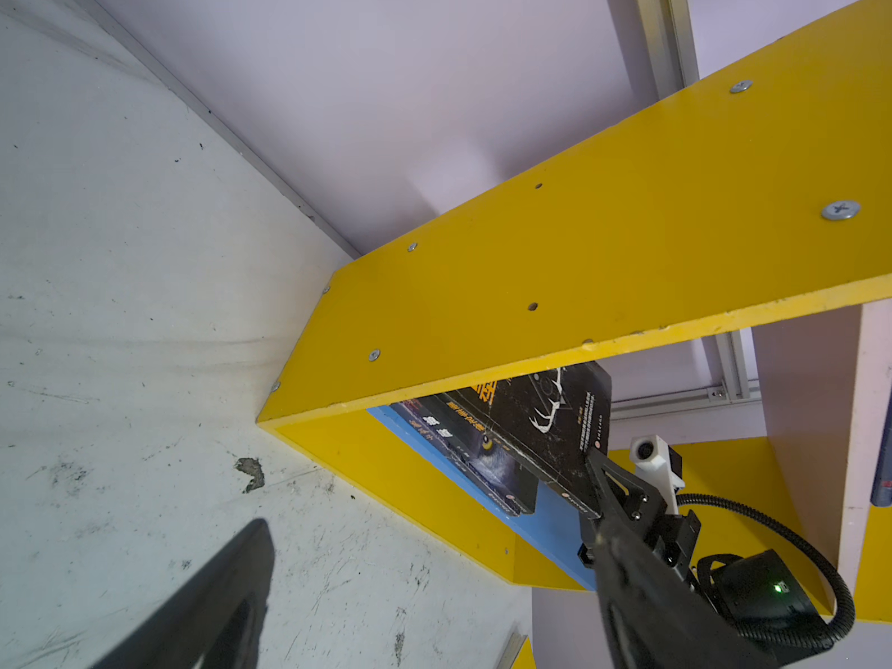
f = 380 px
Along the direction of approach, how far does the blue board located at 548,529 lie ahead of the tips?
roughly 24.8 centimeters
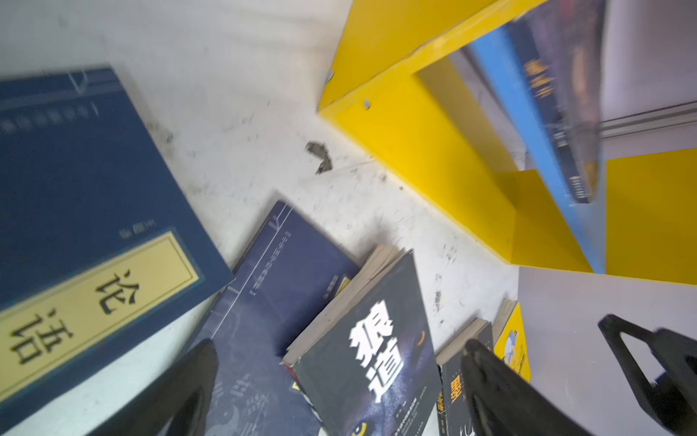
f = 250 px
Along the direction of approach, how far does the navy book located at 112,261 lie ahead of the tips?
roughly 3.9 centimeters
